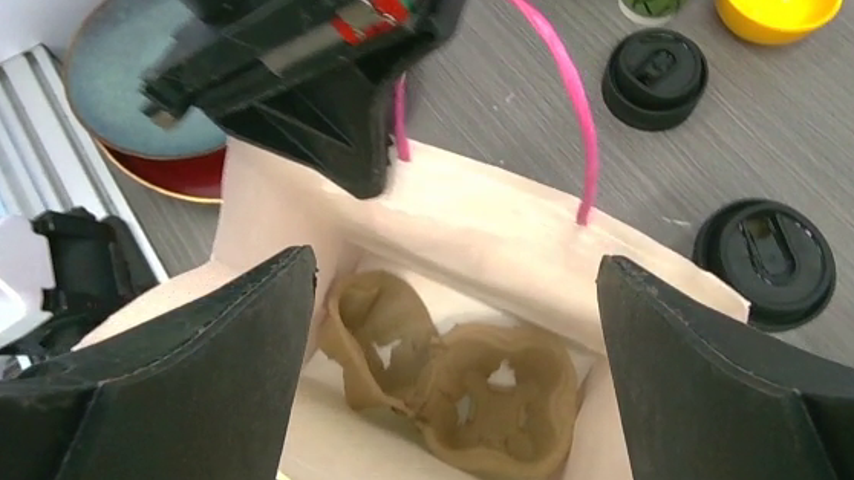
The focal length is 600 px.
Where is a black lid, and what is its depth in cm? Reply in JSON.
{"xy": [759, 245], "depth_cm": 37.8}
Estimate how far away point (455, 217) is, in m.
0.261
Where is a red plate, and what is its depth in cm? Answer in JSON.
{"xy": [192, 179], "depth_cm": 51.4}
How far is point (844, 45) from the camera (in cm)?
58.2
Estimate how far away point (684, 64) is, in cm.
52.0
